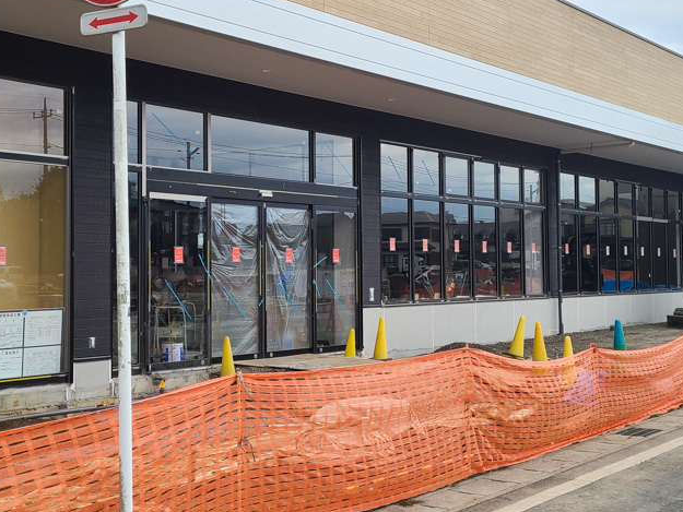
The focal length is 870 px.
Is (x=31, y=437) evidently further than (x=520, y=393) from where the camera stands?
No

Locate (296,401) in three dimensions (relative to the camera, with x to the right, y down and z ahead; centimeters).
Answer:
(-32, 103, 619)

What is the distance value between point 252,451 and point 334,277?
373 inches

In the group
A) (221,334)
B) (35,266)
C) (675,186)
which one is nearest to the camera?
(35,266)

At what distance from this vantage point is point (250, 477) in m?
5.69

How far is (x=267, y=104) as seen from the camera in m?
14.0

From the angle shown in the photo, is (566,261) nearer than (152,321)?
No

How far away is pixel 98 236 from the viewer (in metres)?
11.4

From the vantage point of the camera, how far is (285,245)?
14.2m

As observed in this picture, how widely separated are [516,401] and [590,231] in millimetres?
15979

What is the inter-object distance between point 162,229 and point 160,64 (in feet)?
7.70

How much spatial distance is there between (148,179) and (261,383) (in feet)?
21.8

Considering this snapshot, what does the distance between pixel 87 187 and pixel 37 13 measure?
93.2 inches

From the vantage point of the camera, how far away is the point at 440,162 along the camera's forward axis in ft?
58.5

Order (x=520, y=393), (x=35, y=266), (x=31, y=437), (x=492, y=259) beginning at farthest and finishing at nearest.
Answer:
(x=492, y=259)
(x=35, y=266)
(x=520, y=393)
(x=31, y=437)

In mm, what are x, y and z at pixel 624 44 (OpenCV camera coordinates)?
(8011, -6005, 24416)

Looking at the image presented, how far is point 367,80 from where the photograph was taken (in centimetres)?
1336

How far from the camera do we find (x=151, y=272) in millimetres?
12101

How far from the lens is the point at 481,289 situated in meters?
18.8

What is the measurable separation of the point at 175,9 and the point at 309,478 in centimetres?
613

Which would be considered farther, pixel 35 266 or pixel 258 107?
pixel 258 107

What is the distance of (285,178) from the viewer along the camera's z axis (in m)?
14.2

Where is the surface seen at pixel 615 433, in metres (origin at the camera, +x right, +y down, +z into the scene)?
(2.95, 1.91, 9.38)
